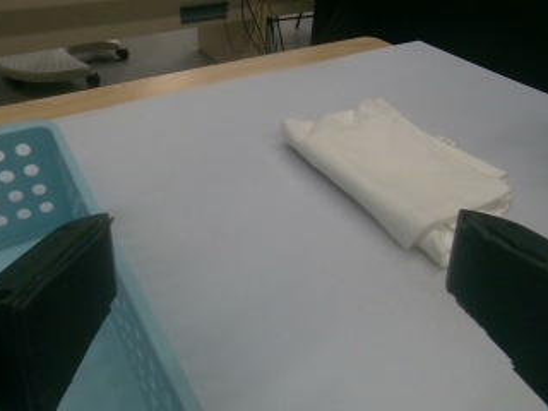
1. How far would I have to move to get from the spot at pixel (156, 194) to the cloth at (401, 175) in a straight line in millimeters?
206 millimeters
